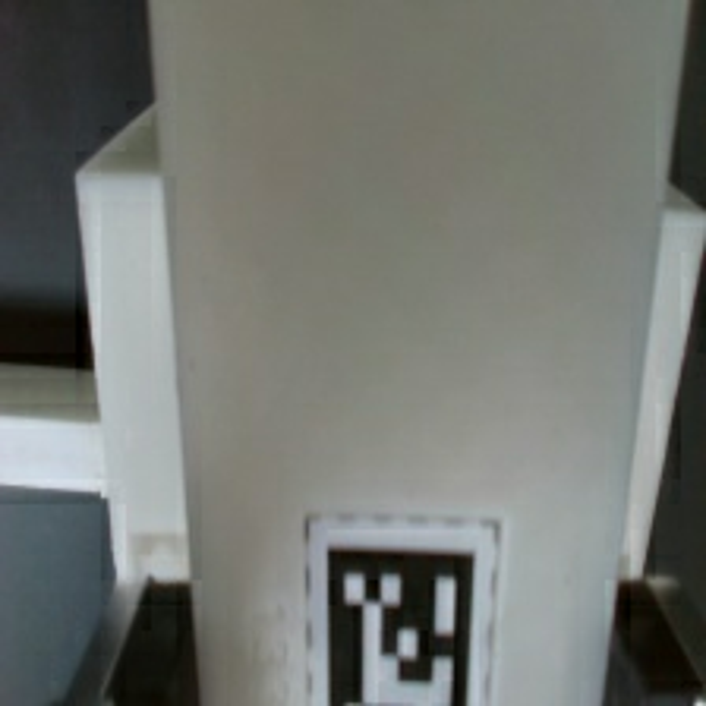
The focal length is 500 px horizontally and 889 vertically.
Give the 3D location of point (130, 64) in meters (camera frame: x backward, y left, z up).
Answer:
(-0.212, 0.096, 0.067)

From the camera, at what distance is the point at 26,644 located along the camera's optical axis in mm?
268

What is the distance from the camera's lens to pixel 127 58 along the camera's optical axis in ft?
0.694

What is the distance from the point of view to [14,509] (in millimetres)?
250

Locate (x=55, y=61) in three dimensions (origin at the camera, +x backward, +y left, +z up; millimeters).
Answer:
(-212, 129, 68)

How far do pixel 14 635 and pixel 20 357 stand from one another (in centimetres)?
9.2

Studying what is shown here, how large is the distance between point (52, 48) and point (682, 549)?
342 millimetres

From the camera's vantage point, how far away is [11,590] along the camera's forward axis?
0.855 feet

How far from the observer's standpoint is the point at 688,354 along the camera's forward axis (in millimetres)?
250

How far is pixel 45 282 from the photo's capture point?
230 mm

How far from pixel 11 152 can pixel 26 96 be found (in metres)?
0.017

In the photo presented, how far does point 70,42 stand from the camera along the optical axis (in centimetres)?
21.0

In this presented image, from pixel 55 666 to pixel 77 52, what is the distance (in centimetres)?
18.4

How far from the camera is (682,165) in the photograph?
0.229m

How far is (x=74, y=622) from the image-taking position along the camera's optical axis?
26.5cm

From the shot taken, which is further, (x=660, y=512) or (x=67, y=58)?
(x=660, y=512)

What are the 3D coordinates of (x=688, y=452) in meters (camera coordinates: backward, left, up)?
(-0.262, -0.174, -0.031)

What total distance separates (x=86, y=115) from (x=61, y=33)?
0.067ft

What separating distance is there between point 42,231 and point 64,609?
11.4 cm
